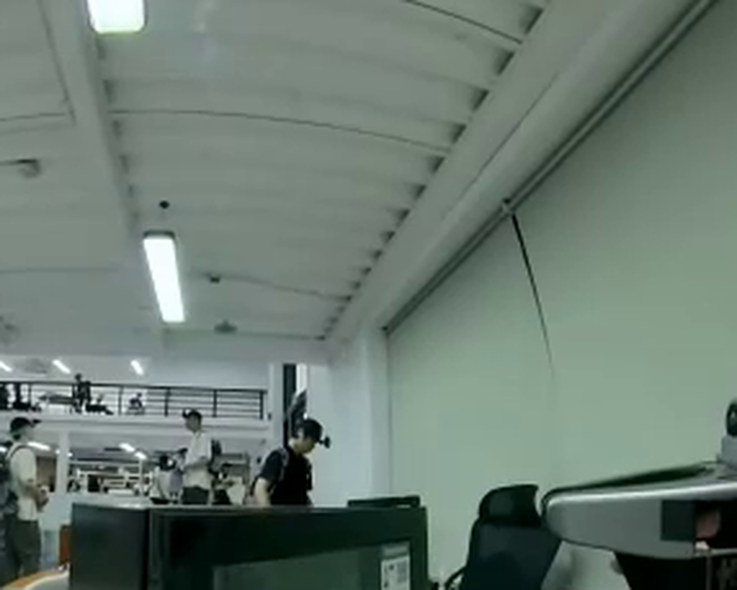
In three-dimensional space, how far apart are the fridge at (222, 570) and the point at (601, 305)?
The fridge at (222, 570) and the point at (601, 305) sit about 1.80 meters from each other.
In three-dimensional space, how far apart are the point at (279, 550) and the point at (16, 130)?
The point at (279, 550) and the point at (16, 130) sit about 2.42 meters from each other.
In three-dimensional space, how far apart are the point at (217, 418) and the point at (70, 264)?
The point at (217, 418) and the point at (70, 264) sit about 2.26 meters from each other.
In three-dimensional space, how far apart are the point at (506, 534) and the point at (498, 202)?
The point at (506, 534) and the point at (498, 202) sit about 1.70 meters from each other.
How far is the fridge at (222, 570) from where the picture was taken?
Measured from the camera, the fridge at (222, 570) is 0.24 meters away.
